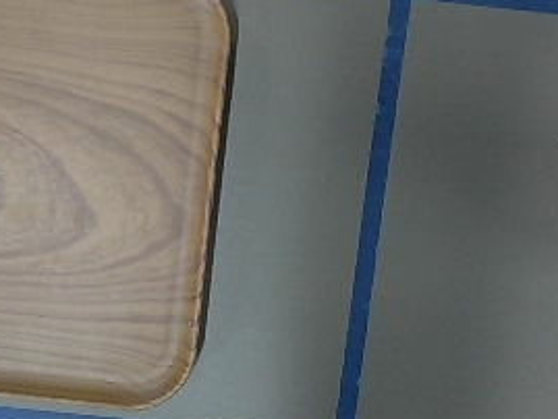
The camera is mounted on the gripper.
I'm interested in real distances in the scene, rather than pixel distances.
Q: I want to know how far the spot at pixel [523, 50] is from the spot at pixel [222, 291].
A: 192 millimeters
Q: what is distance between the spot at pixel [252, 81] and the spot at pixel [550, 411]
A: 233 millimeters
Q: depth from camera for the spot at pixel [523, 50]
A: 475 millimeters
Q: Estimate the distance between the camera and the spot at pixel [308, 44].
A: 470 millimeters
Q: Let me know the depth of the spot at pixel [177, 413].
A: 506 millimeters
